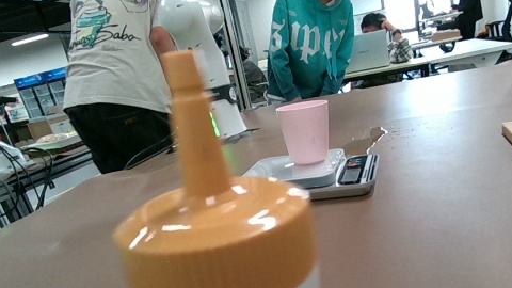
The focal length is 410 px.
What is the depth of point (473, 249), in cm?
37.1
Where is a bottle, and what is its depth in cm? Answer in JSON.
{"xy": [219, 261], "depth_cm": 7.4}
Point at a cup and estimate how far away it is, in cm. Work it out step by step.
Pixel: (304, 121)
Opposite edges: (284, 138), (327, 127)
Size in the image = sqrt((327 - 284)**2 + (138 - 127)**2) = 44 px
True size ~ 6.4 cm
Depth = focal length * true size / size in the image = 410 * 6.4 / 44 = 59.6 cm
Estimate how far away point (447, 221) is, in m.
0.434
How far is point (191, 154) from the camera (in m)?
0.087
